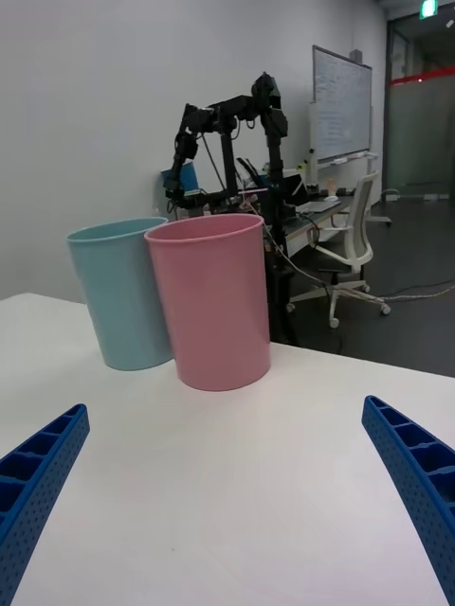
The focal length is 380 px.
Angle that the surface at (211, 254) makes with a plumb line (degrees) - 5°
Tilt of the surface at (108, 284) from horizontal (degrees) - 87°
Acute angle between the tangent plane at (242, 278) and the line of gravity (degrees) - 3°
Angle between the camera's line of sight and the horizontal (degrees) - 21°
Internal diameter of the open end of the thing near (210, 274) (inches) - 6.2in
